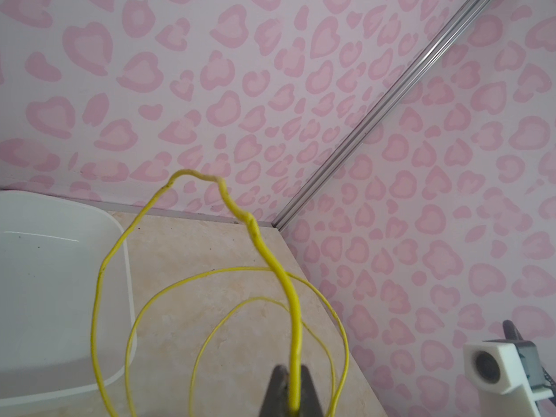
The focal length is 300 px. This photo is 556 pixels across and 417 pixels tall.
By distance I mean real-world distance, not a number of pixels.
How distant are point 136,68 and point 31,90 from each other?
13.3cm

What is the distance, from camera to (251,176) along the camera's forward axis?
0.763 metres

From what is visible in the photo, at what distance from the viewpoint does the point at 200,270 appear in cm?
60.2

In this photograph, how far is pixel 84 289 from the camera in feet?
1.412

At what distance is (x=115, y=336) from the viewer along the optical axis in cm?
38.1

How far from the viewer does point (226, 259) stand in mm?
679

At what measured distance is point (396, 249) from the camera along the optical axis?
0.779m

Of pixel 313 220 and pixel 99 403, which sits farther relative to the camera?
pixel 313 220

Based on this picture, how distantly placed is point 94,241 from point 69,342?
0.144 metres

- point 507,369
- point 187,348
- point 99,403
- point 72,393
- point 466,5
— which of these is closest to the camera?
point 507,369

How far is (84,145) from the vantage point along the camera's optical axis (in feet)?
1.609

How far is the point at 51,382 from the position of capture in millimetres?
338

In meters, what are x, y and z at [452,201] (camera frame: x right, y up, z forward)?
(0.427, 0.016, 0.712)

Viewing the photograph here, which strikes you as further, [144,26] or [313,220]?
[313,220]

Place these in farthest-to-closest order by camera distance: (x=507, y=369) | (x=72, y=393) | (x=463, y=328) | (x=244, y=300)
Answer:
(x=463, y=328), (x=244, y=300), (x=72, y=393), (x=507, y=369)

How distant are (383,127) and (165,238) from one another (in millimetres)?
626

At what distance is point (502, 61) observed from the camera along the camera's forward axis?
67.5 cm

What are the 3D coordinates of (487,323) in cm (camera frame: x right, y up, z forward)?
(47.1, -24.1, 64.8)

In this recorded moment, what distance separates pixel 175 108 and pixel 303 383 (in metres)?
0.524

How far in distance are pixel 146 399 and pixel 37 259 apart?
0.746 feet

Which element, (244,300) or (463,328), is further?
(463,328)

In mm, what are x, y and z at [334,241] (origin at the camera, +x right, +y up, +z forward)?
(169, -92, 887)

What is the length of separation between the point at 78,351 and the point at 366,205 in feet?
2.301
